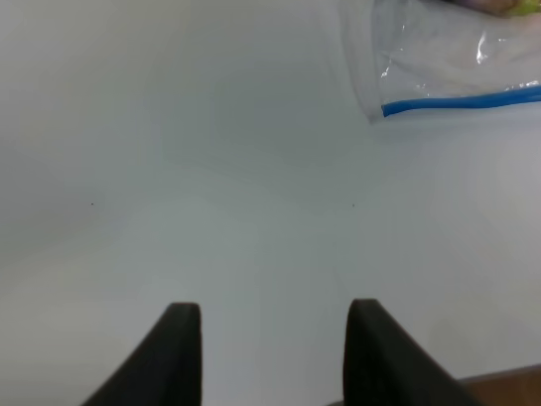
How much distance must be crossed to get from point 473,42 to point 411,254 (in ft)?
0.807

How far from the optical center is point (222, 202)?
16.86 inches

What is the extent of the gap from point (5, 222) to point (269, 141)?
0.197m

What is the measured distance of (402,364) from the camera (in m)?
0.095

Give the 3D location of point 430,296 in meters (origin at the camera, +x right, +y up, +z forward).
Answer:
(0.106, -0.062, 0.404)

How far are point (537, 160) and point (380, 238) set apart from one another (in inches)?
6.23

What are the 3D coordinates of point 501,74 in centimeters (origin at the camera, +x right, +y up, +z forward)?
(20.4, 11.3, 53.9)

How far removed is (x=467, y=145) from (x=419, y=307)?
0.155 meters

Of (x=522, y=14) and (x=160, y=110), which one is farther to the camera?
(x=522, y=14)

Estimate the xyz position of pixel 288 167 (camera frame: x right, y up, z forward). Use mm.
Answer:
(13, 27, 453)

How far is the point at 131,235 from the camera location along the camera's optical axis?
1.327 feet

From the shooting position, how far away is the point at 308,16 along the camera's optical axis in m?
0.555

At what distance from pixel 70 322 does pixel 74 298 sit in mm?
16

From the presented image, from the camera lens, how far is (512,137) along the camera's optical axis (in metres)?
0.497

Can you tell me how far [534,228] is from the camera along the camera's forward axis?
446mm

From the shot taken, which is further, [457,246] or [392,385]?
[457,246]

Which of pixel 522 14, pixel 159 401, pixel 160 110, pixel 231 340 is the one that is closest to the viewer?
pixel 159 401

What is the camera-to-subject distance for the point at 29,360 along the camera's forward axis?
13.78 inches

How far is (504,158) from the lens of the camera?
0.482 metres

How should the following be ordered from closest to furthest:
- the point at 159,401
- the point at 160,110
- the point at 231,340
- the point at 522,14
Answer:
the point at 159,401 < the point at 231,340 < the point at 160,110 < the point at 522,14

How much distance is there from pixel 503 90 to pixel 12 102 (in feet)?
1.327

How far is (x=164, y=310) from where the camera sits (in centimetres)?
37.8

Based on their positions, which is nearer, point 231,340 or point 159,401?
point 159,401
